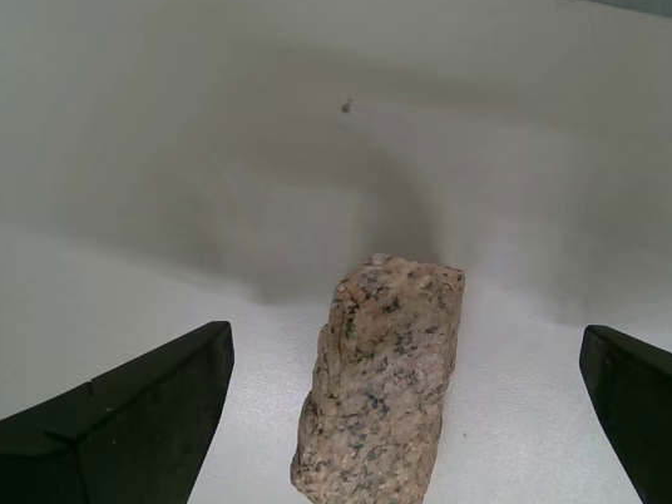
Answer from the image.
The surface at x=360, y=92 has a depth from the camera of 10.9 centimetres.
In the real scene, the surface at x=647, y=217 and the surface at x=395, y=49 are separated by 6.8 centimetres, point to point.
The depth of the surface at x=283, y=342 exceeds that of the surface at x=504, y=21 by 2.2 centimetres.
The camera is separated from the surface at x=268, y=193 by 11.7 centimetres.
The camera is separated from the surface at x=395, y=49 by 10.6 centimetres.
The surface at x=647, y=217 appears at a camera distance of 10.7 centimetres.
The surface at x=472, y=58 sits 10.5 centimetres from the camera.
